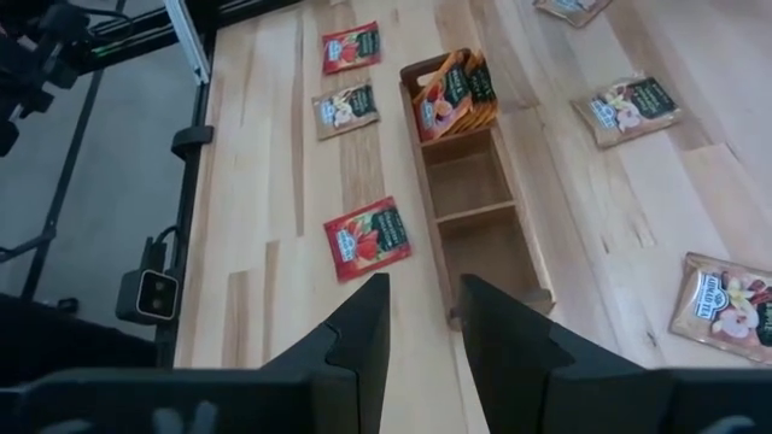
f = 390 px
**From the camera's view, is my hand to the right of the red sachet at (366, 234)?**
yes

**Is the Euclidean distance from the gripper fingertips to the wooden tray at (475, 230) at most 40 centimetres?**
yes

